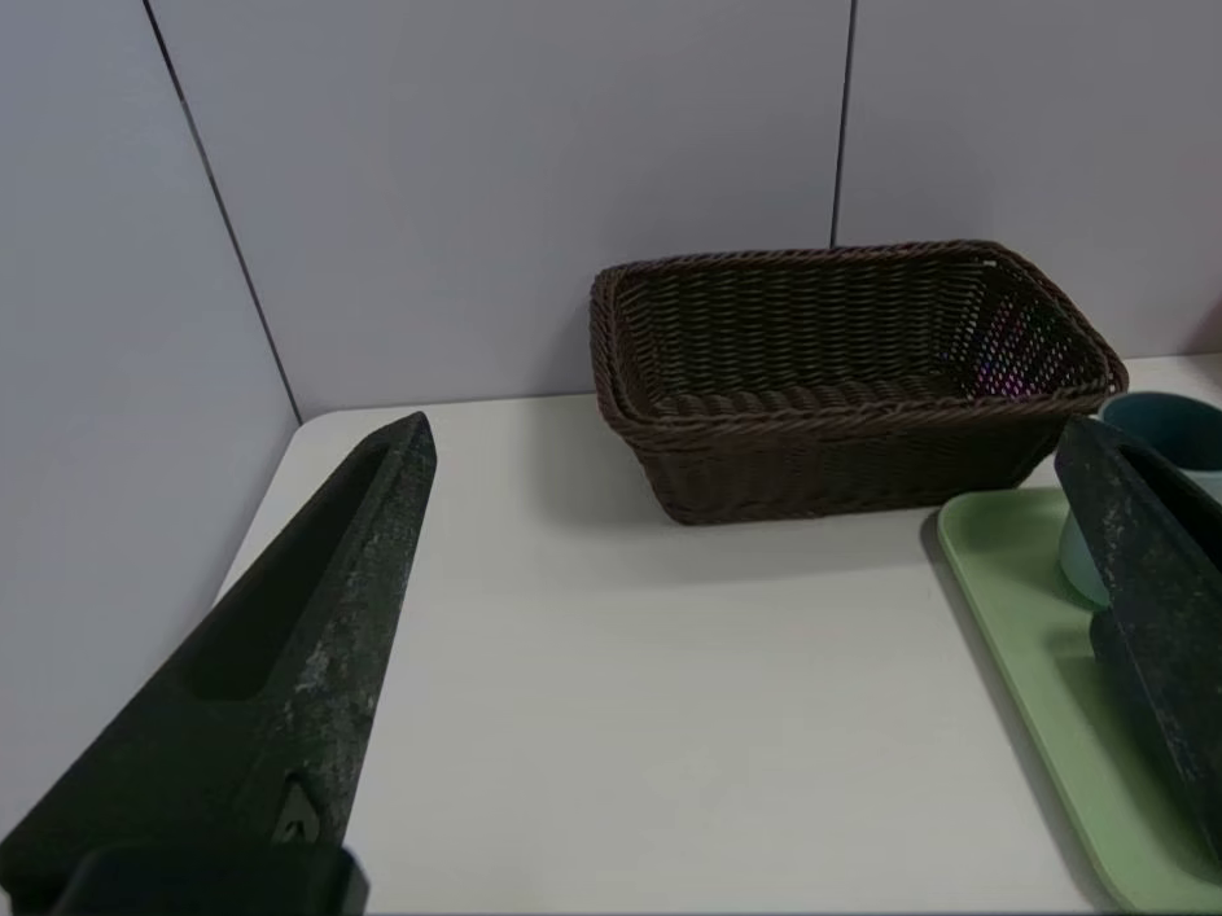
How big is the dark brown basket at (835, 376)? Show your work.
Real size ≈ 29.5 cm
Opposite edges: (597, 397), (1119, 360)
Size in pixels = √((1119 - 597)² + (397 - 360)²) = 523 px
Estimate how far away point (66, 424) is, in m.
0.38
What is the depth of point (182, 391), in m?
0.48
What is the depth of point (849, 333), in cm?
60.6
